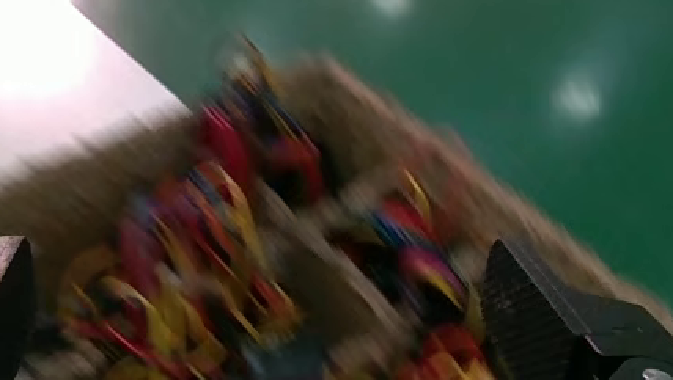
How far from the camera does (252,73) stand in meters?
0.367

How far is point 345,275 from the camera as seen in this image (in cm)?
34.1

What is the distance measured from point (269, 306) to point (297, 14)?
1.616m

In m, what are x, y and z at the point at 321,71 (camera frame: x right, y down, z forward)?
(-0.011, -0.072, 0.425)

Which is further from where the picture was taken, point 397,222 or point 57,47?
point 57,47

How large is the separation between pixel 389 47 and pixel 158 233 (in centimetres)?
156.3

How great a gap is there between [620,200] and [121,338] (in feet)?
4.714

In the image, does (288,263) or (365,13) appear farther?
(365,13)

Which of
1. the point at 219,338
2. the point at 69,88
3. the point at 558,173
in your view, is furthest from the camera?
the point at 558,173

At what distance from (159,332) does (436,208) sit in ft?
0.553

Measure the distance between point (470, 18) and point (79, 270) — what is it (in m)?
1.771

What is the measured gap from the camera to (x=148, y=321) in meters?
0.302

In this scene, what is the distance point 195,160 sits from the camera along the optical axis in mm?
381

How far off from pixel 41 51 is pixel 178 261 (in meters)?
0.547

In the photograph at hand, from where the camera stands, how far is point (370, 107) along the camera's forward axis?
412mm

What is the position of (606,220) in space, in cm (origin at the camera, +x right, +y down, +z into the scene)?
(53.9, 6.5, 151.6)

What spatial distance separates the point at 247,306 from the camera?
1.059 ft

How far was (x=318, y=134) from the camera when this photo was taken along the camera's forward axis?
43.8 cm

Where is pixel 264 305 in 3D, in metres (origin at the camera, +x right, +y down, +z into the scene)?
(-0.035, 0.055, 0.326)

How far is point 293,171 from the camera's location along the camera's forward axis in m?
0.381

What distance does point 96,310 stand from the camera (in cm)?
30.7

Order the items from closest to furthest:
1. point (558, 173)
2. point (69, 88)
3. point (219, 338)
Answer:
point (219, 338) → point (69, 88) → point (558, 173)

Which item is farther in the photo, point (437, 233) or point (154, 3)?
point (154, 3)
